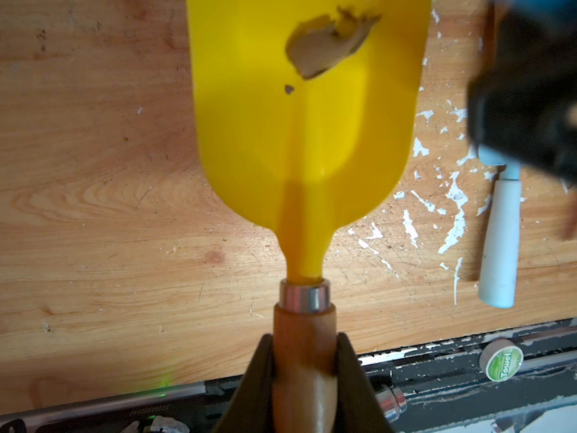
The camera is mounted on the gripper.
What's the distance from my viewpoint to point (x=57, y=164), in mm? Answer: approximately 169 mm
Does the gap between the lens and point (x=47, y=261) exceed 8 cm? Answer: yes
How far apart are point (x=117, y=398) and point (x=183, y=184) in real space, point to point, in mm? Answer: approximately 198 mm
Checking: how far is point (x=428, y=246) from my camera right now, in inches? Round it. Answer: approximately 8 in
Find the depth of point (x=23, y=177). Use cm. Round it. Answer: approximately 17 cm
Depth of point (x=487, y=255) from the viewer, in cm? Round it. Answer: approximately 21 cm
